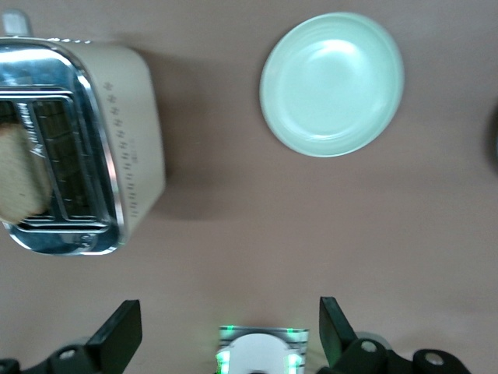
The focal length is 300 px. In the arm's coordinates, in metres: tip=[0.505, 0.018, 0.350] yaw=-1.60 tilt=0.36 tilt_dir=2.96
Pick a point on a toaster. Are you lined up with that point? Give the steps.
Toaster: at (78, 95)
Going straight down, the gripper lands at: (257, 133)
Offset right in the picture ~ -0.169 m
Offset up in the picture ~ 0.087 m
Picture right, in the arm's axes = (cos(yaw), sin(yaw)) = (cos(-1.60), sin(-1.60)) = (-0.029, -1.000)
Picture up, in the arm's axes = (-sin(yaw), cos(yaw)) = (1.000, -0.029)
Move = offset right * picture right + offset up * picture up = -0.169 * (-0.029, -1.000) + 0.087 * (1.000, -0.029) = (0.092, 0.166) m
Target = tip + move = (0.505, 0.018) + (0.092, 0.166) = (0.597, 0.184) m
Length of the move = sqrt(0.092**2 + 0.166**2) = 0.190 m
Lined up (within 0.02 m)? 0.190 >= 0.02, so no
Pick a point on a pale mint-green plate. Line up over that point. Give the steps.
Pale mint-green plate: at (332, 78)
Going straight down, the gripper lands at: (257, 133)
Offset right in the picture ~ 0.113 m
Offset up in the picture ~ 0.084 m
Picture right, in the arm's axes = (cos(yaw), sin(yaw)) = (cos(-1.60), sin(-1.60)) = (-0.029, -1.000)
Picture up, in the arm's axes = (-sin(yaw), cos(yaw)) = (1.000, -0.029)
Move = offset right * picture right + offset up * picture up = 0.113 * (-0.029, -1.000) + 0.084 * (1.000, -0.029) = (0.081, -0.115) m
Target = tip + move = (0.505, 0.018) + (0.081, -0.115) = (0.586, -0.097) m
Length of the move = sqrt(0.081**2 + (-0.115)**2) = 0.141 m
Already lined up (within 0.02 m)? 0.141 >= 0.02, so no
